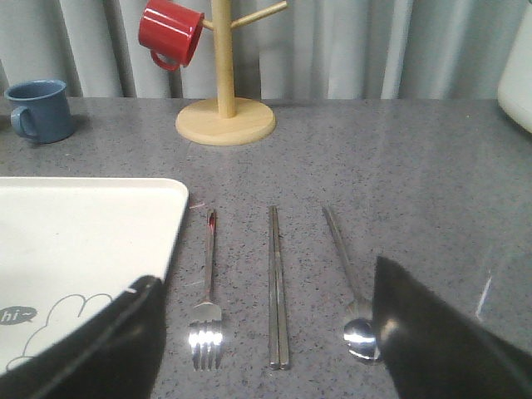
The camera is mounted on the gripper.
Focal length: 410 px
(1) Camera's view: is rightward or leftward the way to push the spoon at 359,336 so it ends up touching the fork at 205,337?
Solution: Leftward.
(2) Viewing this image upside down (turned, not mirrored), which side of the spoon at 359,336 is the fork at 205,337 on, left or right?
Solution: Right.
